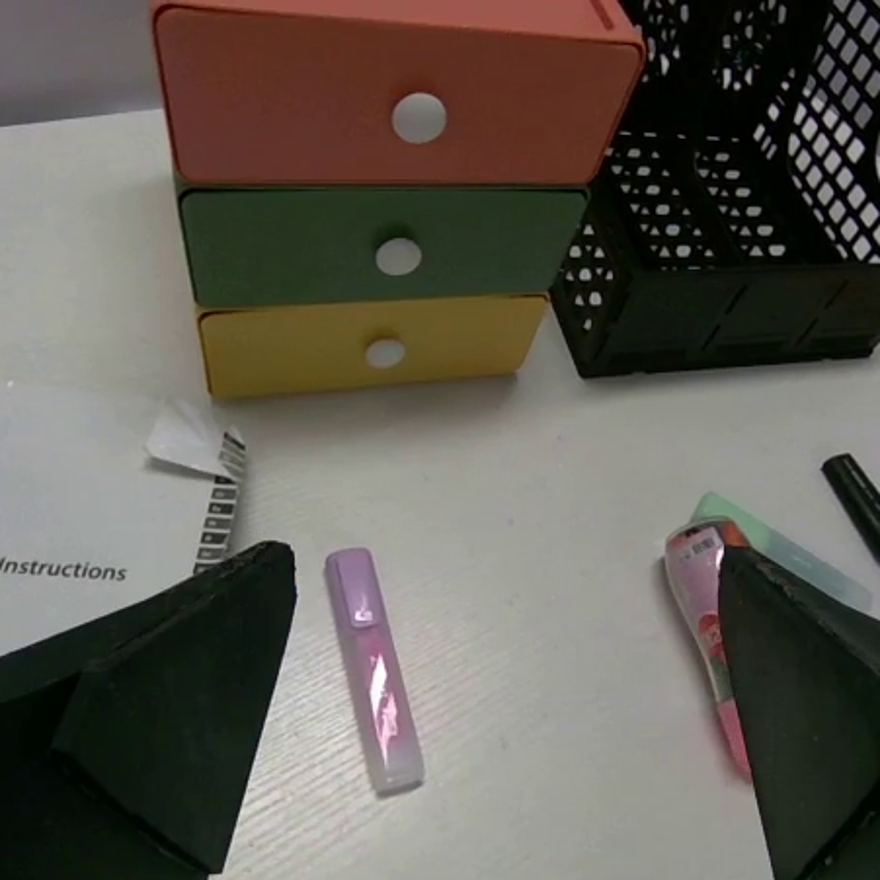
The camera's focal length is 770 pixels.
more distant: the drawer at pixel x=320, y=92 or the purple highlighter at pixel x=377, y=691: the purple highlighter
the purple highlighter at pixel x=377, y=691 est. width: 0.024 m
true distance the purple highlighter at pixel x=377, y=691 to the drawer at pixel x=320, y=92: 0.256 m
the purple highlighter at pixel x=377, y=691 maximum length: 0.116 m
